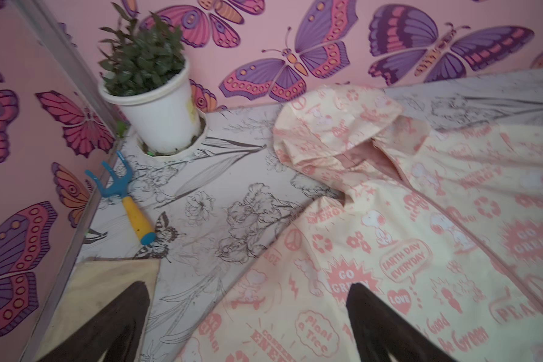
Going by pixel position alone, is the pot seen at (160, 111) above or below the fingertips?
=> The pot seen at (160, 111) appears above the fingertips in the photo.
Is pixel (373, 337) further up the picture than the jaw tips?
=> No.
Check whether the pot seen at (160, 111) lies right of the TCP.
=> No.
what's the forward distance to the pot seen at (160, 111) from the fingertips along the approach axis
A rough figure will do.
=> Roughly 31 cm ahead of the tips.
